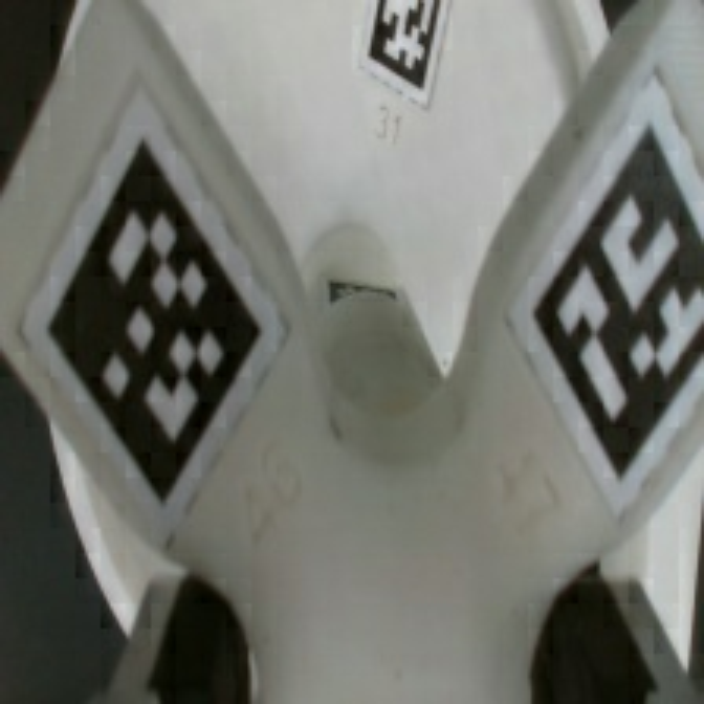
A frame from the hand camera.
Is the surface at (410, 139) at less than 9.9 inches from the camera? Yes
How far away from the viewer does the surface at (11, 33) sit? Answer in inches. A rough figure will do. The surface at (11, 33) lies at roughly 6 inches from the camera.
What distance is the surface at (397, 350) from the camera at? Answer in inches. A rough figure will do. Seen from the camera, the surface at (397, 350) lies at a depth of 4 inches.
